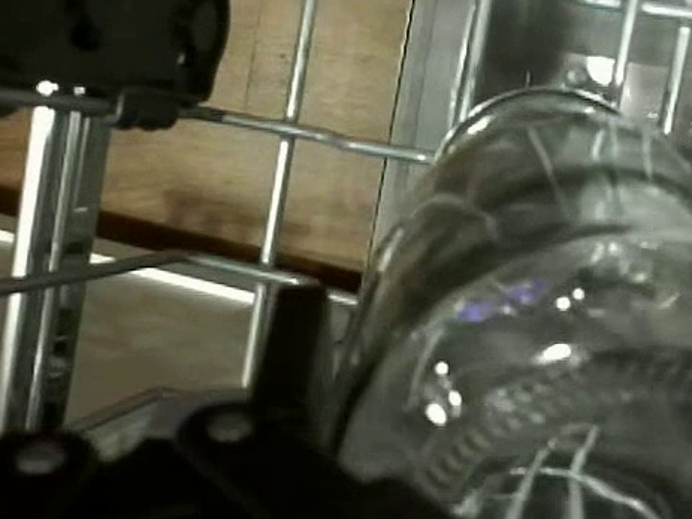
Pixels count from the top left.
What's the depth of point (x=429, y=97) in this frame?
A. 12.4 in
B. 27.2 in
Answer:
B
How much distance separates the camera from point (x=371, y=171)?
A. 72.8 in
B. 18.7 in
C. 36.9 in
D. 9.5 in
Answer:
C
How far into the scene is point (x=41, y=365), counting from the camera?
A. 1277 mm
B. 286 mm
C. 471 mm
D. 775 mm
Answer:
B
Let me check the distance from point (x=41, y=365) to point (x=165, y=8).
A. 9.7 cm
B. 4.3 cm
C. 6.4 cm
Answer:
A
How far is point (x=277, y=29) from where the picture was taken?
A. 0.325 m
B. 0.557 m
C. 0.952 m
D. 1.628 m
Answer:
C
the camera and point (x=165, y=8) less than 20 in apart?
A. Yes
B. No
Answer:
A
